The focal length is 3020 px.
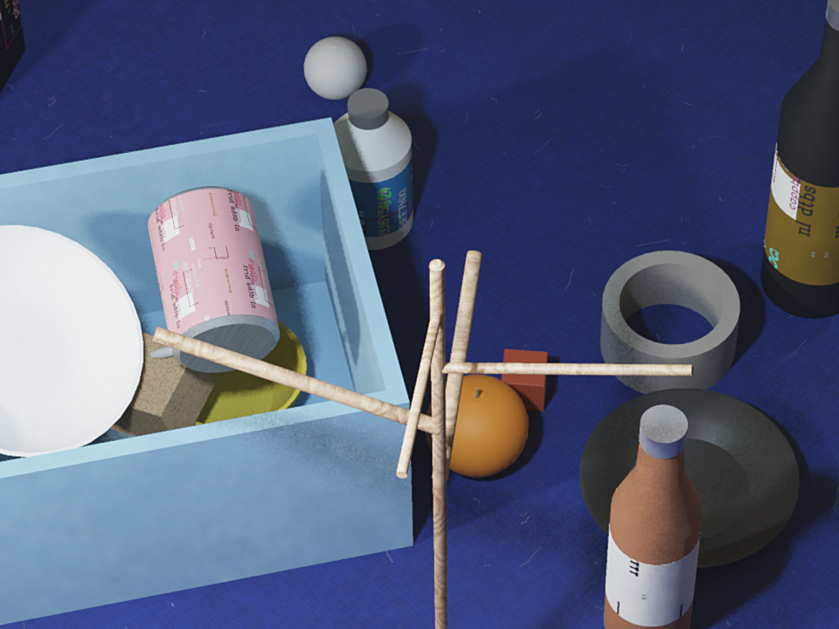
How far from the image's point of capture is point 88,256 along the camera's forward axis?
6.873 ft

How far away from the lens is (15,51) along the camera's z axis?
2.412 m

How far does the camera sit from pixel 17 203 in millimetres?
2135

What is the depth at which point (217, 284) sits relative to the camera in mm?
2029

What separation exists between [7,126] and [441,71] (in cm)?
34.8

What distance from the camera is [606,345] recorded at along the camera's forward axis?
2212 millimetres

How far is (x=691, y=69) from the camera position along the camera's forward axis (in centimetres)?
241.2

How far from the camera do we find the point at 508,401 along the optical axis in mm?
2132

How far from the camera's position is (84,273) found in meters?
2.100

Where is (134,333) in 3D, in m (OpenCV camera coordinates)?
(-0.197, 0.013, 2.087)

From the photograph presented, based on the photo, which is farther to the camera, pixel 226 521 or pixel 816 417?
pixel 816 417

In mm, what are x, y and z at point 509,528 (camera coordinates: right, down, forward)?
(64, 152, 2139)

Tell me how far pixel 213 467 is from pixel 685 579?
1.059 ft

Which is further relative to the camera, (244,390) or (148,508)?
(244,390)

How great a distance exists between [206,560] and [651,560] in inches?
12.59

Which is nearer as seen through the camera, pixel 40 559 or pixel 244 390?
pixel 40 559

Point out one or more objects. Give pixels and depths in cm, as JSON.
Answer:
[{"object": "plate", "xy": [718, 464], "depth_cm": 216.7}, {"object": "bottle", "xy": [377, 167], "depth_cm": 222.8}]

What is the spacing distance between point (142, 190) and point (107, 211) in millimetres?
32
